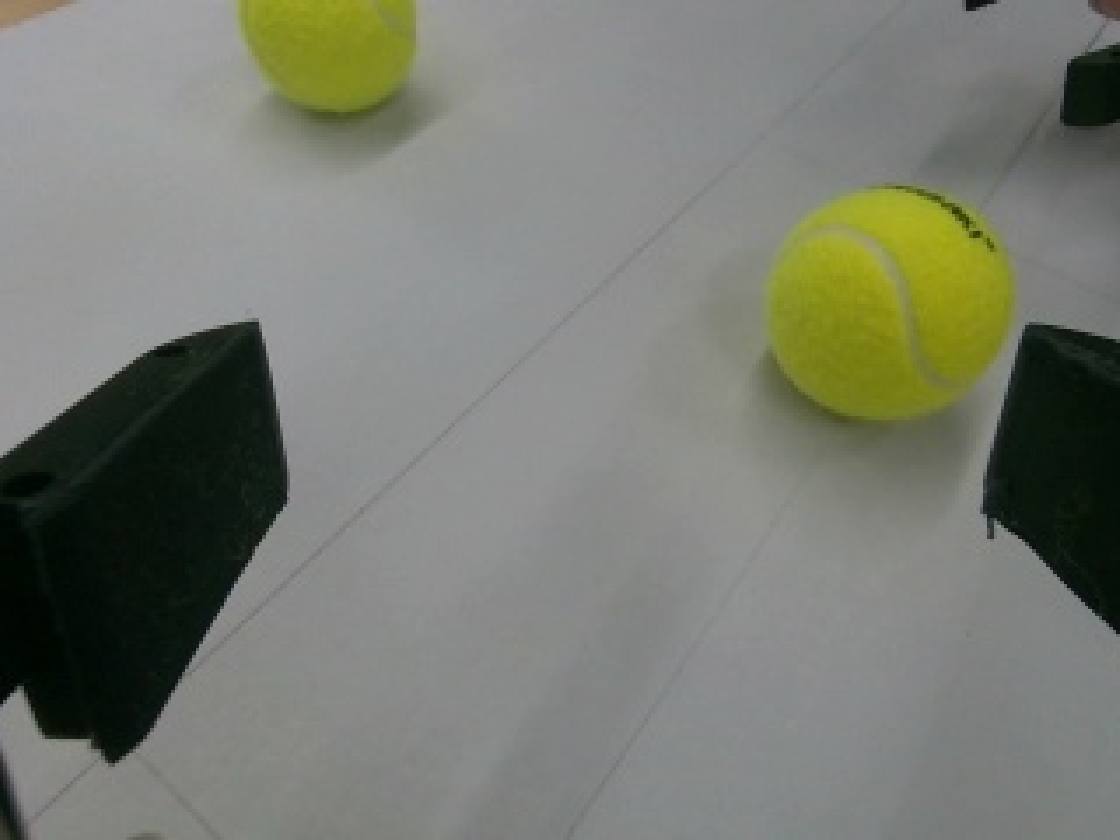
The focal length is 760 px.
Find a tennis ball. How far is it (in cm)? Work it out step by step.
Pixel: (890, 278)
Opposite edges: (768, 302), (1013, 302)
Span in the image = 1013 − 768 = 245 px
Actual span ≈ 6.3 cm
Distance from the camera = focal length × actual span ÷ span in the image = 760 × 6.3 ÷ 245 = 19.5 cm
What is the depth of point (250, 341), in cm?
8.7
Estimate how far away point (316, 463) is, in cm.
21.3
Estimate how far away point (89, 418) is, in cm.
7.0
